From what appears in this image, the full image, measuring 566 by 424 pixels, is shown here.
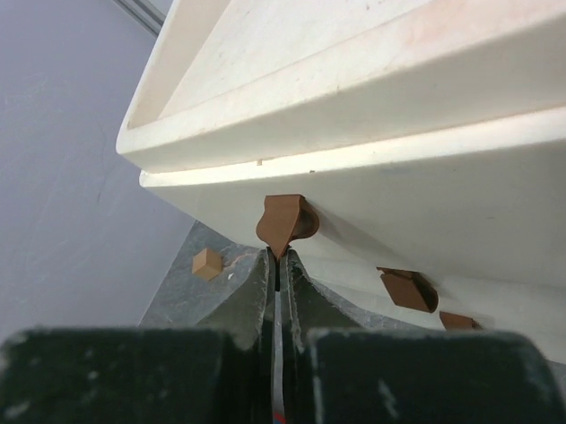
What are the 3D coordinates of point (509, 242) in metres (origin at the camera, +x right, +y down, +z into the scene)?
(0.065, 0.009, 0.111)

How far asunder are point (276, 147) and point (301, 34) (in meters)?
0.069

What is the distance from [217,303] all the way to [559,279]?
448 mm

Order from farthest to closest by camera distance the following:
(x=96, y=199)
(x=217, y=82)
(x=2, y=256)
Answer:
(x=96, y=199) > (x=2, y=256) > (x=217, y=82)

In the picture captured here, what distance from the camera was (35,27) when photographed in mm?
588

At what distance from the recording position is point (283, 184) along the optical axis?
138 millimetres

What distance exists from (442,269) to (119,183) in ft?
2.119

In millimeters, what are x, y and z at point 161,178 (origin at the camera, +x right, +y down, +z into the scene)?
(-65, -18, 208)

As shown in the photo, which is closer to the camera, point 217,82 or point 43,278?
point 217,82

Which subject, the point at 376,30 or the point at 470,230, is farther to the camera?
the point at 470,230

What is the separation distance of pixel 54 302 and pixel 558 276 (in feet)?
2.327

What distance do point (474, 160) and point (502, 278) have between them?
65 mm

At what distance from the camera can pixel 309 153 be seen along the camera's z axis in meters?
0.123

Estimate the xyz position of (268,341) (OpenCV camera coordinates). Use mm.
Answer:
(-2, 23, 68)

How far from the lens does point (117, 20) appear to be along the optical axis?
2.153 ft

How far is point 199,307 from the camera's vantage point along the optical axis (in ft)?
1.785

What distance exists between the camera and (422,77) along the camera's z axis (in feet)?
0.257

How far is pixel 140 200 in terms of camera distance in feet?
2.326

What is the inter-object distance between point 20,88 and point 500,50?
695 mm

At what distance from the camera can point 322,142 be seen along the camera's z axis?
0.378 ft

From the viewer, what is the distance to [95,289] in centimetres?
67.5

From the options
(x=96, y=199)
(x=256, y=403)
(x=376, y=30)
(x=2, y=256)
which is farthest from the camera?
(x=96, y=199)

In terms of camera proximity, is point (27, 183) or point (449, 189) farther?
point (27, 183)
